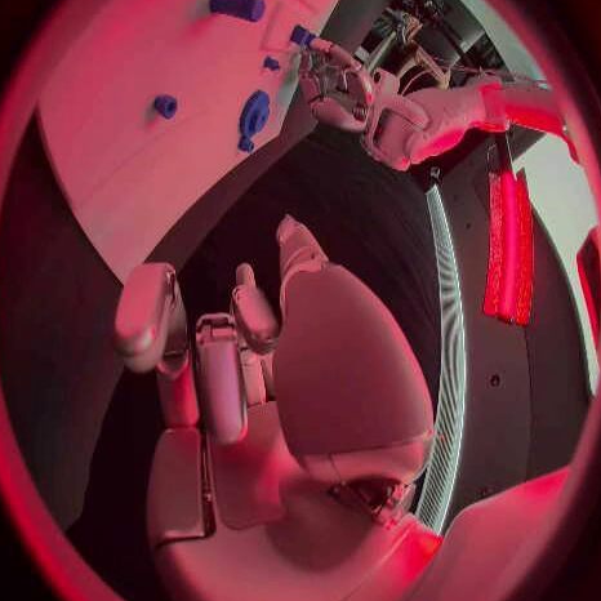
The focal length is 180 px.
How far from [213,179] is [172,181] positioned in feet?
0.29

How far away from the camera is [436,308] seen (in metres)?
1.46

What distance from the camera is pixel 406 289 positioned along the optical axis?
4.049 ft

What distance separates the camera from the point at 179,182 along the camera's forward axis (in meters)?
0.15

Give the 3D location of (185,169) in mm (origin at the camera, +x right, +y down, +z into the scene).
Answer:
(-128, -117, 146)

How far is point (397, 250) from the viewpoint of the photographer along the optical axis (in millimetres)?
1299

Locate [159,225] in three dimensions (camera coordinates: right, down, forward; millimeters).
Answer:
(-163, -70, 153)

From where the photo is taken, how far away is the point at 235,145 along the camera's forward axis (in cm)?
21.0

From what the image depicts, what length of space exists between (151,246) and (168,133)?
0.363ft

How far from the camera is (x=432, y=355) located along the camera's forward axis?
125.4cm

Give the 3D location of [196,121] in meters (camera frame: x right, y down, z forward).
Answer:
(-0.102, -0.142, 0.118)

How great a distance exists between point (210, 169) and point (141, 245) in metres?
0.12

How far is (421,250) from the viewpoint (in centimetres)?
155.4

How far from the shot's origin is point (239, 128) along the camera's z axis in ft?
0.63

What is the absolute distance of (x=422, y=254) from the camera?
1.55 m
